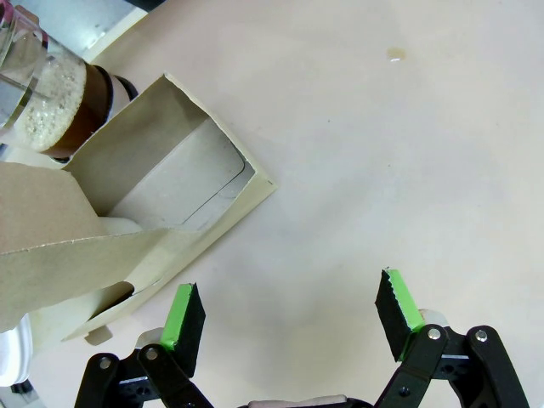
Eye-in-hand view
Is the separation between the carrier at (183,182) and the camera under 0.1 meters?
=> no
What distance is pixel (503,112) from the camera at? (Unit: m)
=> Depth: 0.22 meters.
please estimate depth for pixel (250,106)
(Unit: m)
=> I'd say 0.25 meters.
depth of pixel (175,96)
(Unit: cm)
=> About 19 centimeters from the camera.
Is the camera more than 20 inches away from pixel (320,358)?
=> no
